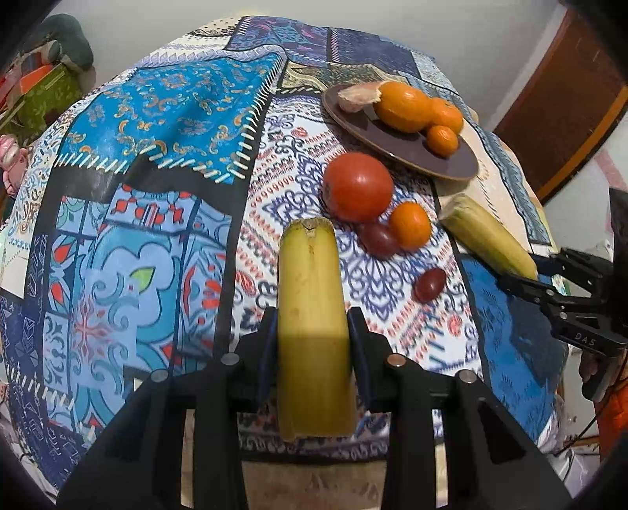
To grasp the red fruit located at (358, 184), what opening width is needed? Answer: 4.6 cm
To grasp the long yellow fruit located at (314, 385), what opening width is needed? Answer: 3.1 cm
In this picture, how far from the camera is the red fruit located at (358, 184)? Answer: 14.1 cm
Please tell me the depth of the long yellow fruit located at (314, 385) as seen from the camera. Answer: 8.6 cm
